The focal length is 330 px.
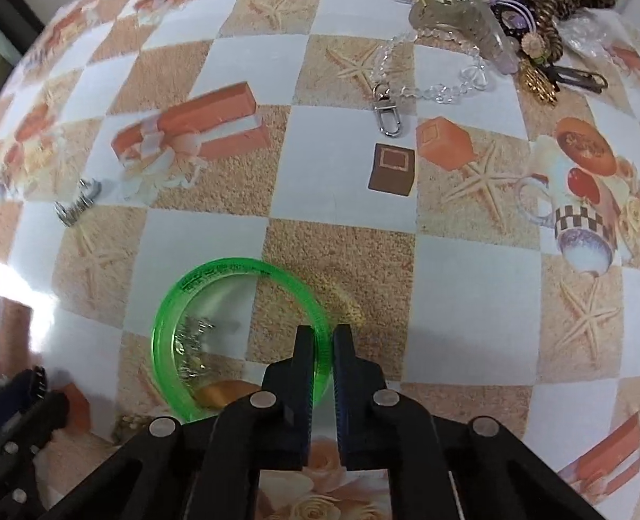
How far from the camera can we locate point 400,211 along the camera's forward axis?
5.60 inches

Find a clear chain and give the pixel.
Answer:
(430,68)

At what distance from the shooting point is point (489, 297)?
13.1cm

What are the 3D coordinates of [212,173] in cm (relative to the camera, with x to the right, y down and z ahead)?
(-5.4, -4.3, 15.3)

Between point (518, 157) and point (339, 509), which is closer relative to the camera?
point (339, 509)

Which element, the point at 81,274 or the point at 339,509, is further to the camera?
the point at 81,274

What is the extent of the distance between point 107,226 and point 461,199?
185mm

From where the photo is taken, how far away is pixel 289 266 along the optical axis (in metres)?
0.140

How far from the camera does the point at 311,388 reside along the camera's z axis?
3.42 inches

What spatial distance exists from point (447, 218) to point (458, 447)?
102 mm

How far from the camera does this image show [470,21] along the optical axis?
15.1 centimetres

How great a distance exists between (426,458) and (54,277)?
0.680ft

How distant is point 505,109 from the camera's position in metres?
0.151

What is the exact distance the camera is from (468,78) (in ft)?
0.514

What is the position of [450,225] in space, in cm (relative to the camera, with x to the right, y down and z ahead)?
(5.9, -1.6, 13.9)

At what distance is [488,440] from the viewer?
0.061 m

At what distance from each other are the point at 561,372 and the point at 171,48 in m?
0.312

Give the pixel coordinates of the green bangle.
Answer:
(202, 301)
